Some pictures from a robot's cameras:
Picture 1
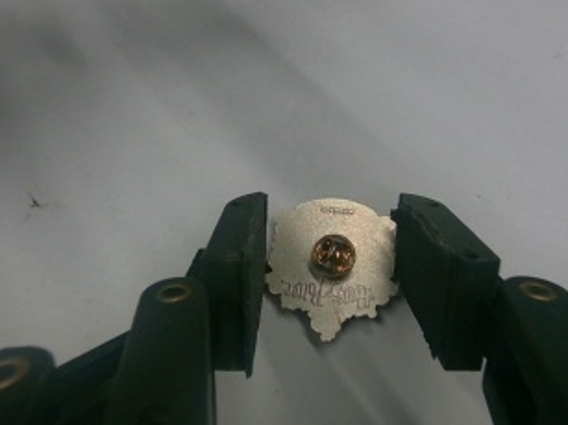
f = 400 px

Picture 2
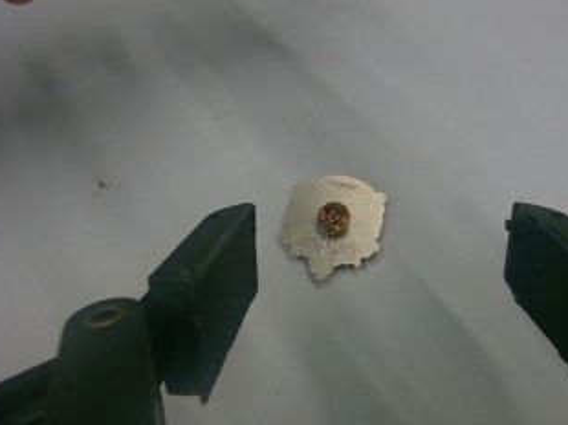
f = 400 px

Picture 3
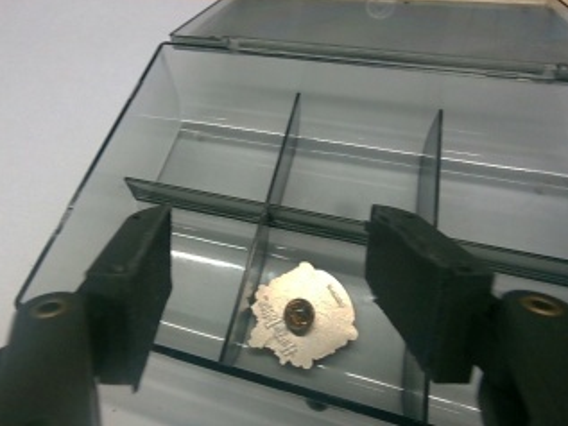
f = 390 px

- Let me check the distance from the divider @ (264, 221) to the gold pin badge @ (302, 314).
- 0.037 m.
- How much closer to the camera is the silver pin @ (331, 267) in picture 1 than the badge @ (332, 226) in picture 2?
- 0.044 m.
